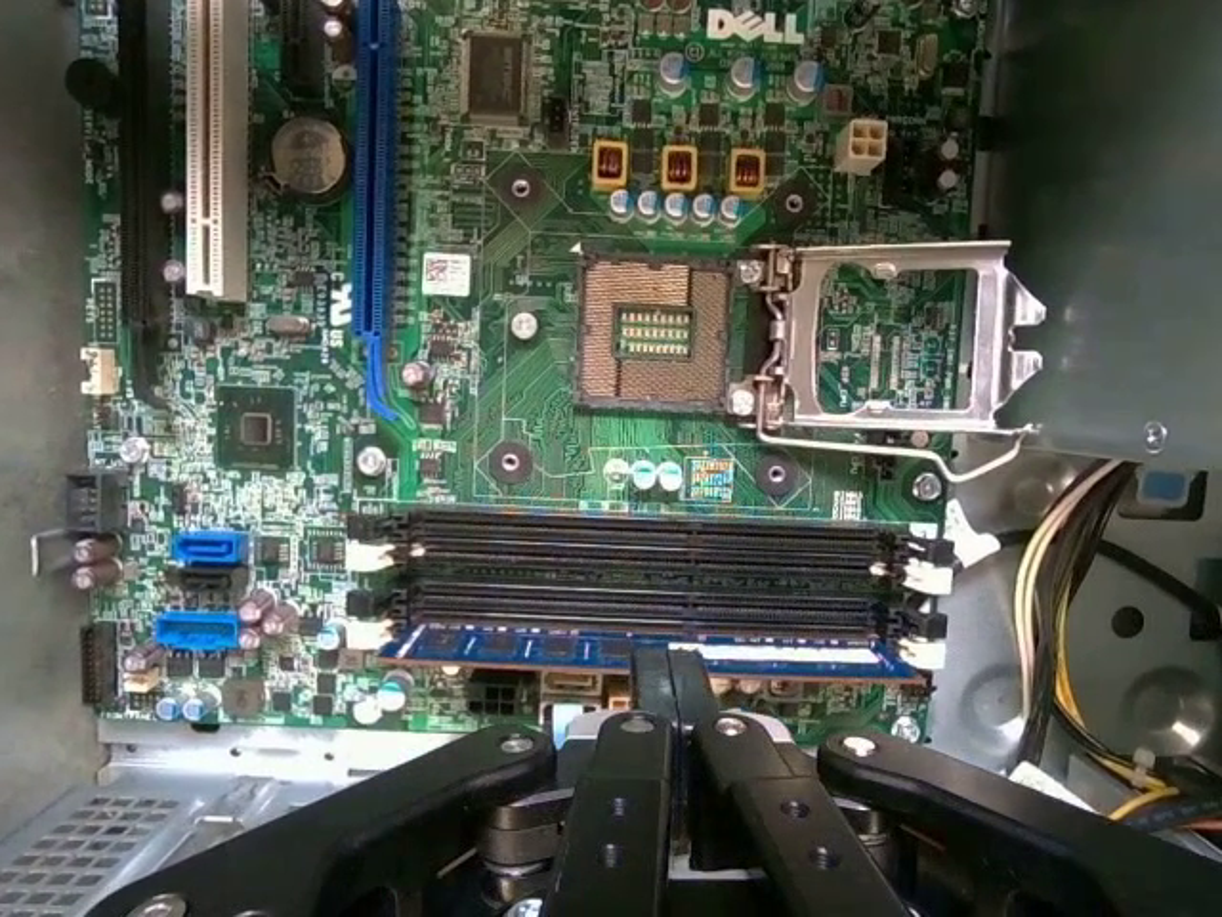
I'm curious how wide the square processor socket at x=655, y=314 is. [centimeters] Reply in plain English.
The breadth of the square processor socket at x=655, y=314 is about 4.0 centimeters.
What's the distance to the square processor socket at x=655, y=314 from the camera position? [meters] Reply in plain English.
The square processor socket at x=655, y=314 is at a depth of 0.208 meters.
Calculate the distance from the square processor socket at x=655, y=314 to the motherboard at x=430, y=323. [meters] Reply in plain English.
The vector from the square processor socket at x=655, y=314 to the motherboard at x=430, y=323 has a length of 0.062 meters.
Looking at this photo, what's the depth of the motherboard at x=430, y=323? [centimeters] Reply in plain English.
From the viewpoint of this photo, the motherboard at x=430, y=323 is 20.8 centimeters away.
